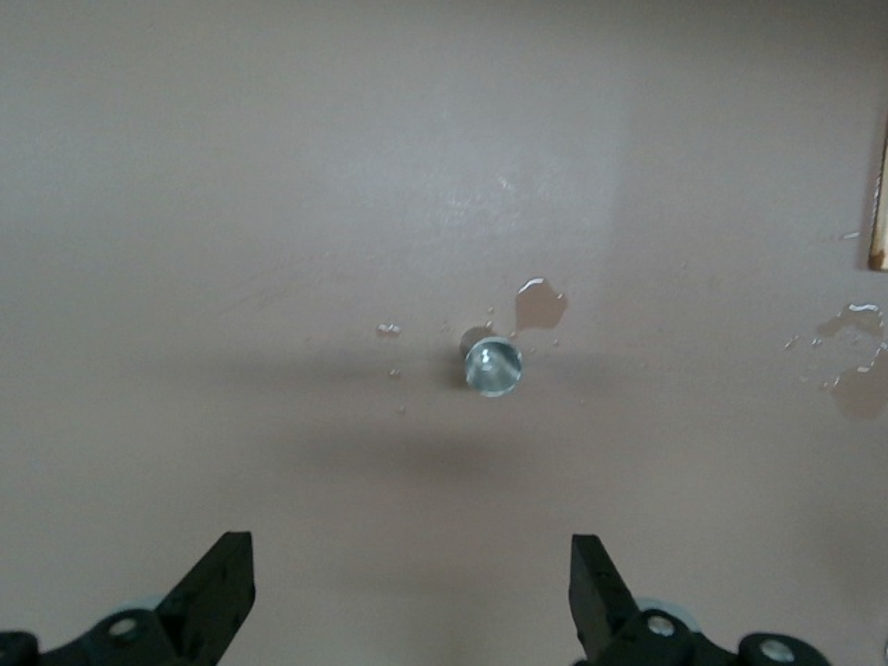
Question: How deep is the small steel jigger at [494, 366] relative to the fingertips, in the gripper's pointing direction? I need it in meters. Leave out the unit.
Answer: 0.28

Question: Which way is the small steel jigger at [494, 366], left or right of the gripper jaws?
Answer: right

